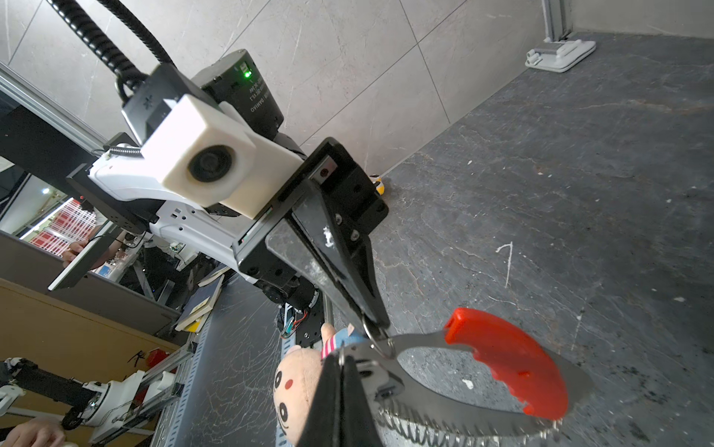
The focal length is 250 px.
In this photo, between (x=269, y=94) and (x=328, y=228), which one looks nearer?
(x=328, y=228)

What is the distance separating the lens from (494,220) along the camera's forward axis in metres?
0.41

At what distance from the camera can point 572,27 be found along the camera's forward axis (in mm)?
561

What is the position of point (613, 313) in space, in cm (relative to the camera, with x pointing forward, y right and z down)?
(26.4, 28.8, 8.9)

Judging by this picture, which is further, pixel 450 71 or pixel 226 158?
pixel 450 71

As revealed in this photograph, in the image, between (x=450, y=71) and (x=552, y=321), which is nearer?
(x=552, y=321)

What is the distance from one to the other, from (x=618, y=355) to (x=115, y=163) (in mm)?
615

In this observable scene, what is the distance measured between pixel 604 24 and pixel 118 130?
110.3cm

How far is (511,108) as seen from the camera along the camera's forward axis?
20.63 inches

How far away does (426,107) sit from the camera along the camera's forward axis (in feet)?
2.19

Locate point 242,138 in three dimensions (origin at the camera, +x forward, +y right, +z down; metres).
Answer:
(0.107, -0.042, -0.034)

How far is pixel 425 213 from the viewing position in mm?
506

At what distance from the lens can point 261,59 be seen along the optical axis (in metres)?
0.57

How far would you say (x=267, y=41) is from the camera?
551mm

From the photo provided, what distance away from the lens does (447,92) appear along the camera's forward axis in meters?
0.65

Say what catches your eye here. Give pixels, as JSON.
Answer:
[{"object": "red segment", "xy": [510, 360]}]

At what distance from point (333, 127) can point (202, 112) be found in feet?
2.01

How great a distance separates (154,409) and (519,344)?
951mm
